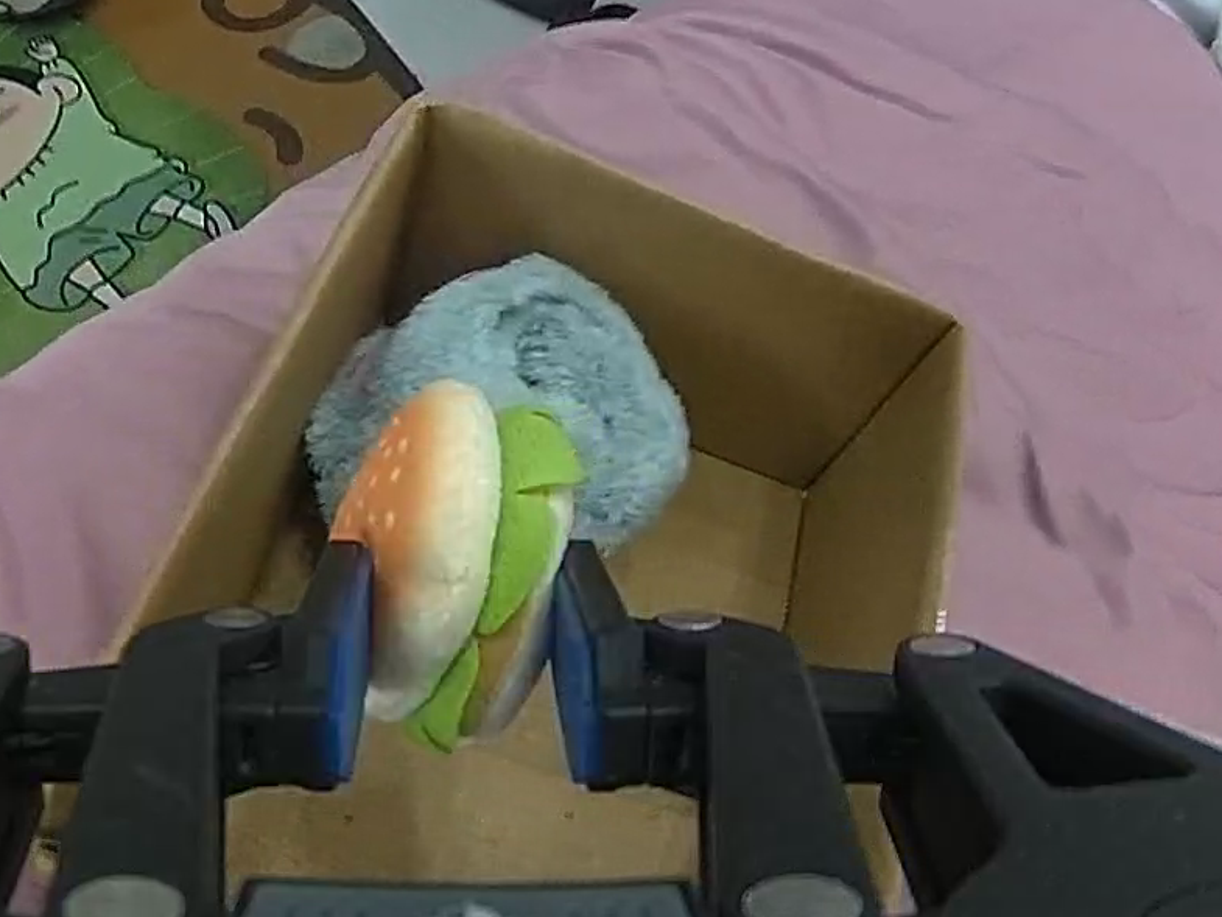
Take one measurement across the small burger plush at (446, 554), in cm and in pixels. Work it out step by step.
Actual size ≈ 4.4 cm
Edges: (410, 727), (480, 393)
Size in the image = sqrt((480 - 410)^2 + (727 - 393)^2) = 341 px
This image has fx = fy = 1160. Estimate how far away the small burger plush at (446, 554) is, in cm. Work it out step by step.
Depth = focal length * actual size / size in the image = 1160 * 4.4 / 341 = 15.0 cm
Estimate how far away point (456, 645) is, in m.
0.133
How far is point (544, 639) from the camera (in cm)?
13.7
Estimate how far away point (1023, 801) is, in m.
0.066
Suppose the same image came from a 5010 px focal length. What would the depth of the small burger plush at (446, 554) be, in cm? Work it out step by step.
Depth = focal length * actual size / size in the image = 5010 * 4.4 / 341 = 64.6 cm
